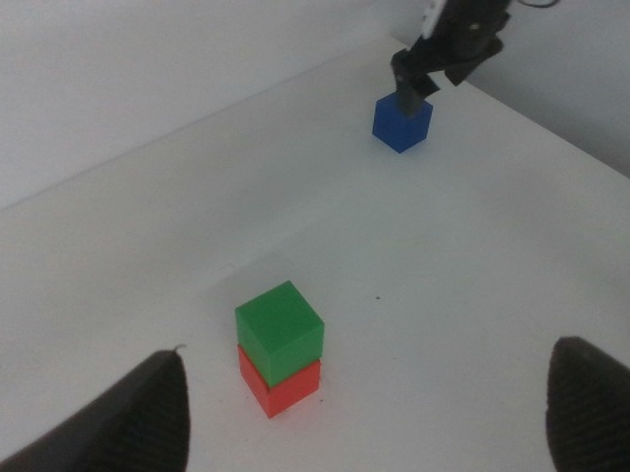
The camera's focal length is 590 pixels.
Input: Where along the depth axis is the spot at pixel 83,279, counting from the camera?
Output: 60.3 cm
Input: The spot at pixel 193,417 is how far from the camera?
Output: 50.8 cm
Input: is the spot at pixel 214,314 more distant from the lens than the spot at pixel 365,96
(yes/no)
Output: No
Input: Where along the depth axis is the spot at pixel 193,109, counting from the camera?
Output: 76.6 cm
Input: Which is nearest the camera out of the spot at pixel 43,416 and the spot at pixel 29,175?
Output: The spot at pixel 43,416
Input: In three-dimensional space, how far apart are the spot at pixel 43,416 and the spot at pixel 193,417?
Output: 12.2 cm
